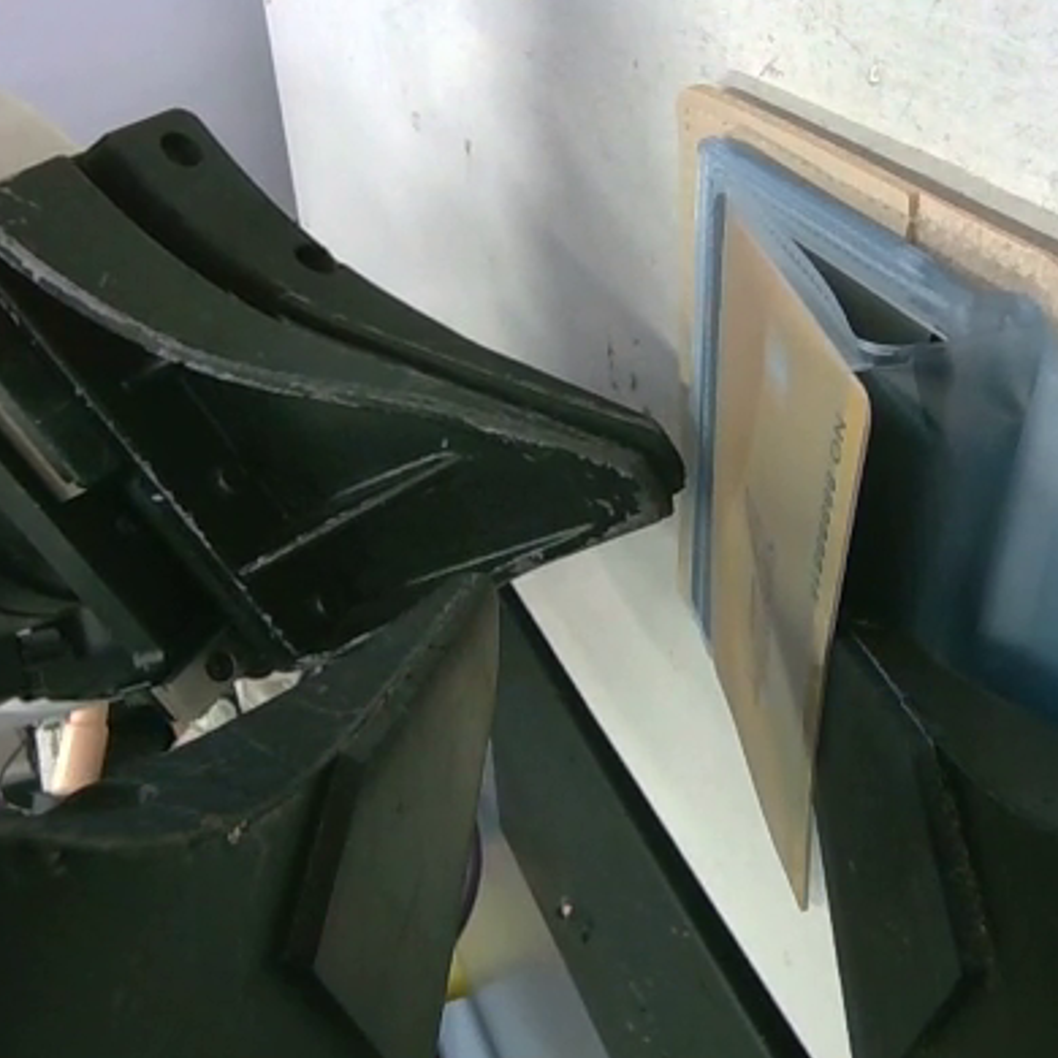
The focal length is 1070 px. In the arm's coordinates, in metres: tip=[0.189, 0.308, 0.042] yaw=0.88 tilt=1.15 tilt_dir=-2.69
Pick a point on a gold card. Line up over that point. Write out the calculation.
Gold card: at (790, 402)
Where the gripper would land: (760, 568)
Offset right in the picture ~ 0.008 m
Offset up in the picture ~ 0.030 m
Picture right, in the arm's axes = (cos(yaw), sin(yaw)) = (cos(0.88), sin(0.88)) = (0.637, 0.771)
Picture up, in the arm's axes = (-sin(yaw), cos(yaw)) = (-0.771, 0.637)
Move = offset right * picture right + offset up * picture up = 0.008 * (0.637, 0.771) + 0.030 * (-0.771, 0.637) = (-0.018, 0.025) m
New position = tip + move = (0.189, 0.308) + (-0.018, 0.025) = (0.171, 0.333) m
Length of the move = sqrt((-0.018)**2 + 0.025**2) = 0.031 m
Lined up before the move (within 0.02 m)? 0.031 >= 0.02, so no
